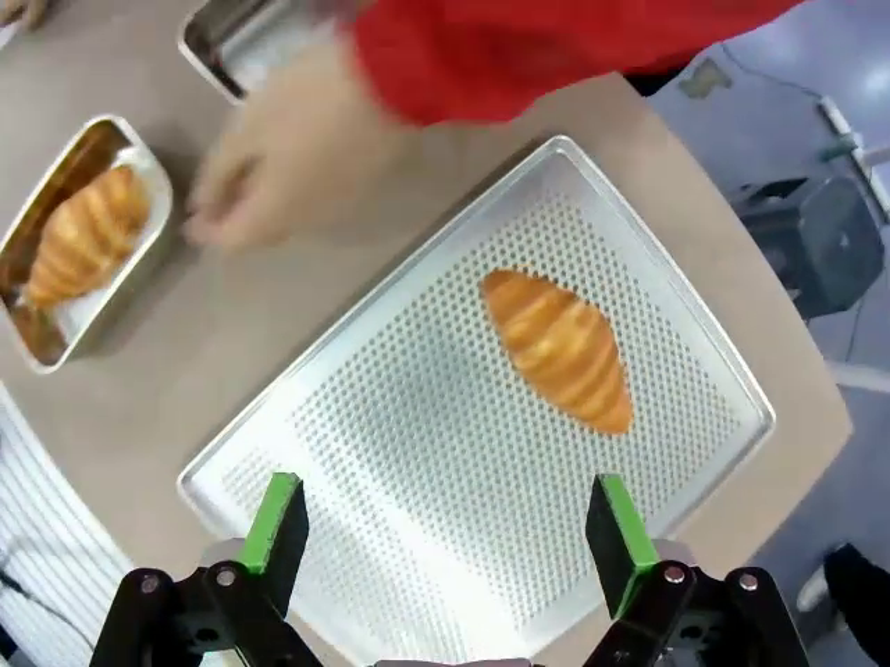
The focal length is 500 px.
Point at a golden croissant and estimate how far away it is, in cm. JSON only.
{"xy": [559, 349], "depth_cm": 32.1}
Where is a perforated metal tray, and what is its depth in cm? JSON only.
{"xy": [419, 460], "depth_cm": 36.7}
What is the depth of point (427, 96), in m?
0.19
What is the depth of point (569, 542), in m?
0.37
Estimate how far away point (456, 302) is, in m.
0.36
